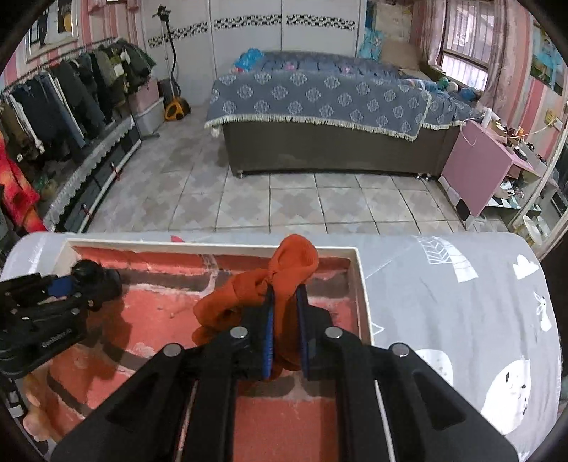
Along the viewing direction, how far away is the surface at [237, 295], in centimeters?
11.1 cm.

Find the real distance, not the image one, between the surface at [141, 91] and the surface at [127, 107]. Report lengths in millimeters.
251 mm.

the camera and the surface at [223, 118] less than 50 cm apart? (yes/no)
No.

